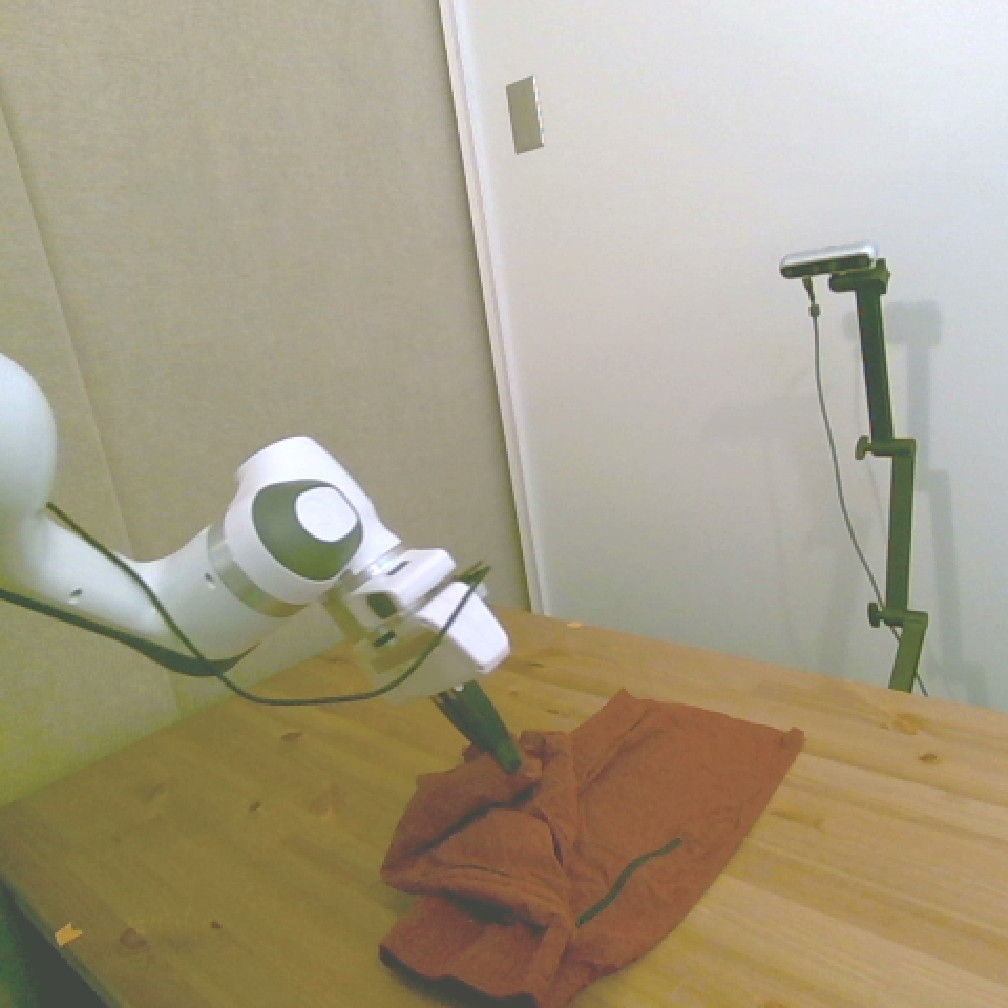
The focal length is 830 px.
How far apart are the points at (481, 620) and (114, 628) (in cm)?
26.8
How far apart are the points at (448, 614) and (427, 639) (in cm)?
4.8
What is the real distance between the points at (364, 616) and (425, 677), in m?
0.082
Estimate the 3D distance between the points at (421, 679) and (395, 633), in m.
0.054
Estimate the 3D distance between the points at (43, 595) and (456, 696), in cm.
32.5
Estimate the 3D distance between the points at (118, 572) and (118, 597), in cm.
2.2
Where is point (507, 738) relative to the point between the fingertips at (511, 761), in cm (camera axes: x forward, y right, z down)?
-0.7, -0.3, -2.3
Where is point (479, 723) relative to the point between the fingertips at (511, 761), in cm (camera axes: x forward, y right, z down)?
-2.2, -2.6, -4.0
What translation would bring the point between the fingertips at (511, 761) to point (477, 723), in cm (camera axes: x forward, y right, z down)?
-2.4, -2.8, -4.1
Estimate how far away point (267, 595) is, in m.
0.611
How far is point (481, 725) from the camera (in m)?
0.733
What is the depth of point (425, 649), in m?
0.702
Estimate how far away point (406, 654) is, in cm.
72.8
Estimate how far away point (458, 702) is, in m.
0.731
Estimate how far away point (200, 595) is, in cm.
61.3
